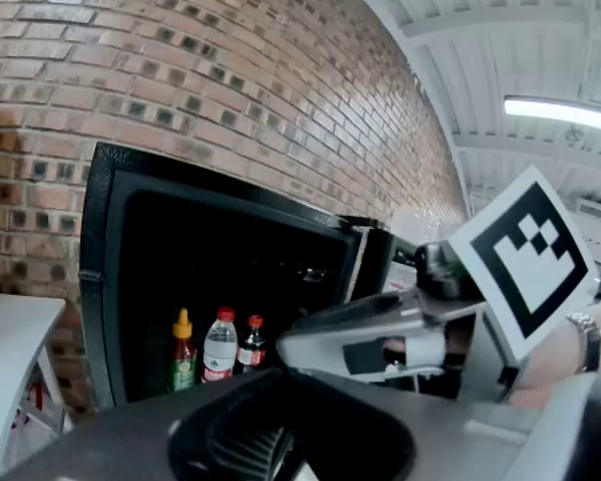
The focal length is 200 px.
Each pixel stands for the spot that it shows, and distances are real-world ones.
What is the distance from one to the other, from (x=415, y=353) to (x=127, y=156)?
243 mm

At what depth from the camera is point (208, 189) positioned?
7.05 inches

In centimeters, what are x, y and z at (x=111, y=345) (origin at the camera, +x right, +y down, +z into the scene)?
(-17.7, 9.3, 12.6)

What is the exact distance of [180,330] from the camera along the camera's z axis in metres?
0.262

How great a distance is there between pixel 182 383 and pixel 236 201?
316 mm

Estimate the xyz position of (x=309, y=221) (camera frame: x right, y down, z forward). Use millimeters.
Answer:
(13, -25, 272)

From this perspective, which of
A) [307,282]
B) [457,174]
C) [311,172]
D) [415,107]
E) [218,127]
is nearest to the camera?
[307,282]

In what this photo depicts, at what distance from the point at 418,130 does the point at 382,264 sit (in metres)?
1.570

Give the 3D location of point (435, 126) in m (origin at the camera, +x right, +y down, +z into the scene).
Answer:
(1.258, -1.088, 1.653)

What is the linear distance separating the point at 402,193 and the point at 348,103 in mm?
712

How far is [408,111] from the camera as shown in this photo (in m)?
1.232

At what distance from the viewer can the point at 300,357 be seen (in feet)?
0.388

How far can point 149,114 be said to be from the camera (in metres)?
0.387

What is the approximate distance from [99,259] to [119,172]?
7.4 cm

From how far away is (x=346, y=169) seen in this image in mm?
879

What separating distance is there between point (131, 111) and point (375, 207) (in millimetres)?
1088

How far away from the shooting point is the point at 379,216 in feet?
3.738

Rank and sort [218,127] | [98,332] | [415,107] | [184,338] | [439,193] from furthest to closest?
[439,193]
[415,107]
[218,127]
[184,338]
[98,332]

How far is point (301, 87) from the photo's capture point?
662 mm

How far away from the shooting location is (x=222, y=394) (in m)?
0.056

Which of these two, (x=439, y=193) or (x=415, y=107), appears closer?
(x=415, y=107)

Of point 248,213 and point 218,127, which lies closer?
point 248,213

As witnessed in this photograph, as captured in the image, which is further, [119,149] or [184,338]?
[184,338]
